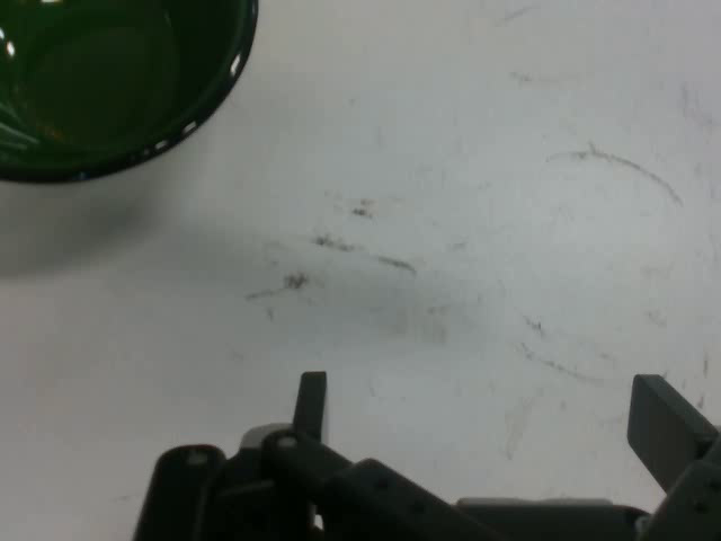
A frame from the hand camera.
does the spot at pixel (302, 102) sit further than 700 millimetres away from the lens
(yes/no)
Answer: no
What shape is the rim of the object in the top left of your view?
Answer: Round, partly cut off
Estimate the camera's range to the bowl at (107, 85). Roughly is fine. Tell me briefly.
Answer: 287 millimetres from the camera.
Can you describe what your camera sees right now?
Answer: A glossy green bowl with a dark rim is partly visible in the top left corner, resting on a pale surface with dark scuffs and scratches. My black gripper is at the bottom of the view, with its fingers spread apart and nothing held between them.
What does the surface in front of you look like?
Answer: White, with dark scuff marks
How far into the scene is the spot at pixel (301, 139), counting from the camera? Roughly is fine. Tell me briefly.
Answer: Maybe 292 millimetres.
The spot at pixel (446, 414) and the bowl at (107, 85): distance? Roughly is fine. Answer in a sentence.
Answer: My estimate is 194 millimetres.
